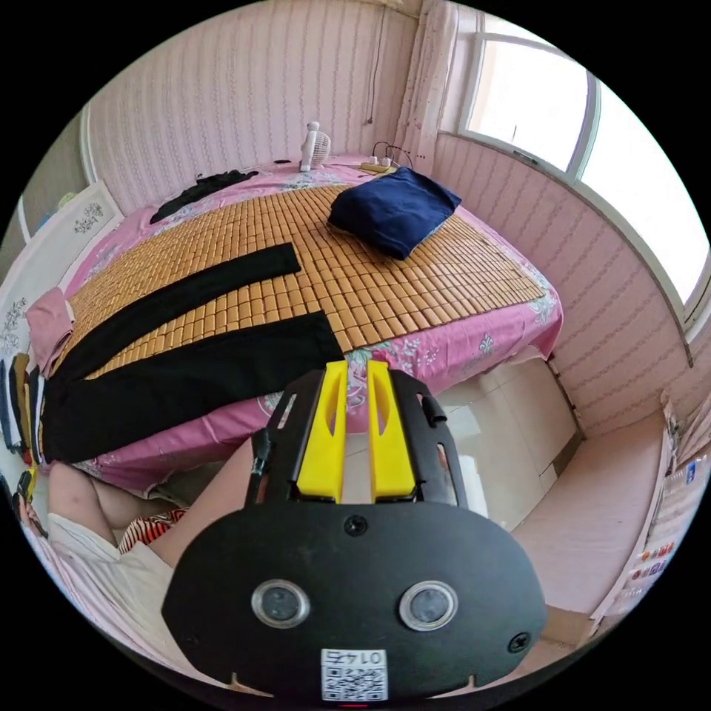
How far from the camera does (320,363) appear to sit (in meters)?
0.28

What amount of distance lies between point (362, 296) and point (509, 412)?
3.005ft

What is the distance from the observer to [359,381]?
0.988 feet

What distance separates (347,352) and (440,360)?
0.526 feet

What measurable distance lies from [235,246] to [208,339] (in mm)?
305

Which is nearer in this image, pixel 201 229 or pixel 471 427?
pixel 201 229

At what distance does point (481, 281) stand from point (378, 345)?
1.070 ft

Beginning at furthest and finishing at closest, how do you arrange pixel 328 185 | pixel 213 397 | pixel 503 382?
pixel 503 382 → pixel 328 185 → pixel 213 397

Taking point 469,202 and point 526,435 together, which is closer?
point 526,435

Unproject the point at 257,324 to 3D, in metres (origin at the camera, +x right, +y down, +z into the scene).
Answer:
(-0.161, -0.063, 0.310)

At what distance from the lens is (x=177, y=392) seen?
0.24 m

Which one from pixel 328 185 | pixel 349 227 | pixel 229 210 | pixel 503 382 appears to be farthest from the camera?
pixel 503 382

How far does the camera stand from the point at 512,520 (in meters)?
0.56

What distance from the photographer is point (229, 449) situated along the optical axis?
10.68 inches

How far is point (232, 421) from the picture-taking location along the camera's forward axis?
0.26 meters

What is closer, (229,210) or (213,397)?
(213,397)

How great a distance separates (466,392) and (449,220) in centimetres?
70.5

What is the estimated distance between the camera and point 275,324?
0.30 m

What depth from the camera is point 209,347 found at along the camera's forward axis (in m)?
0.28

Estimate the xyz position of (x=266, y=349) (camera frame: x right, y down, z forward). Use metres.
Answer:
(-0.130, -0.019, 0.285)

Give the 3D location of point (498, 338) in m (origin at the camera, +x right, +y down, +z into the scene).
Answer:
(0.297, -0.050, 0.374)

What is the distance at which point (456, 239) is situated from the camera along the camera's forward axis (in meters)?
0.51

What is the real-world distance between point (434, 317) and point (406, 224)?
8.60 inches
